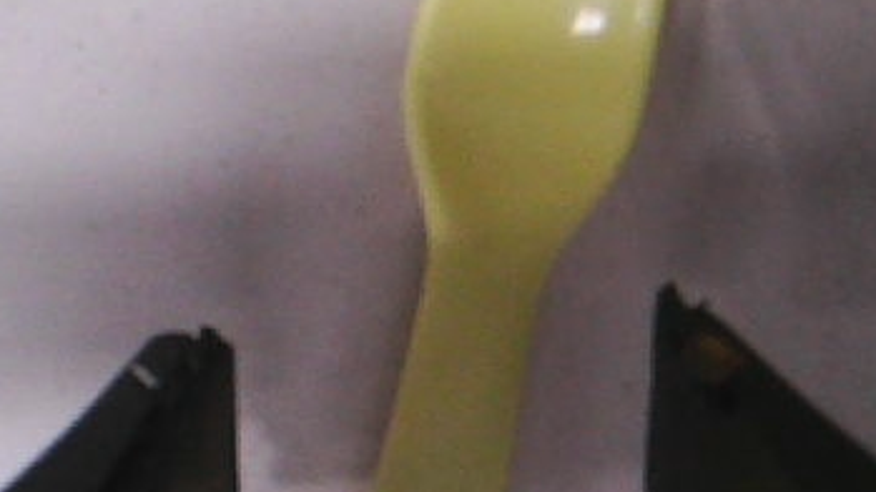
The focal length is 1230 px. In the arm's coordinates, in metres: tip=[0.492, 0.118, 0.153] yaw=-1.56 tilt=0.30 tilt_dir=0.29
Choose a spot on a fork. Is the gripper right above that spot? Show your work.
Fork: pixel (533, 51)
Going straight down, the gripper lands at: (454, 362)
Error right in the image ≈ 0.009 m
Error up in the image ≈ 0.033 m
Image right, in the arm's axes = (cos(yaw), sin(yaw)) = (cos(-1.56), sin(-1.56)) = (0.011, -1.000)
Image up, in the arm's axes = (-sin(yaw), cos(yaw)) = (1.000, 0.011)
Move = error right × image right + error up × image up = 0.009 × (0.011, -1.000) + 0.033 × (1.000, 0.011) = (0.033, -0.009) m
New position = tip + move = (0.492, 0.118) + (0.033, -0.009) = (0.525, 0.109) m
Length of the move = √(0.033² + (-0.009)²) = 0.034 m
Lined up (within 0.02 m)? 0.034 ≥ 0.02, so no
